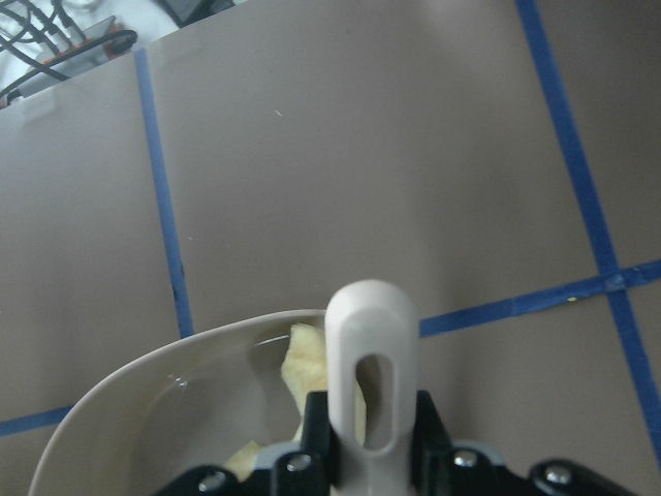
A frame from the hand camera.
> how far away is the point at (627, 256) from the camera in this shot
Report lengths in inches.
9.6 inches
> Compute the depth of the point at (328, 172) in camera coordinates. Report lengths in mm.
293 millimetres
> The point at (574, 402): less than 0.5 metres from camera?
yes
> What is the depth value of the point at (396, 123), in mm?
285 millimetres
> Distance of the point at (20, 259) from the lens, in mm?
349 millimetres
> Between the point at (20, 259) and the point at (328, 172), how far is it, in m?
0.240 metres
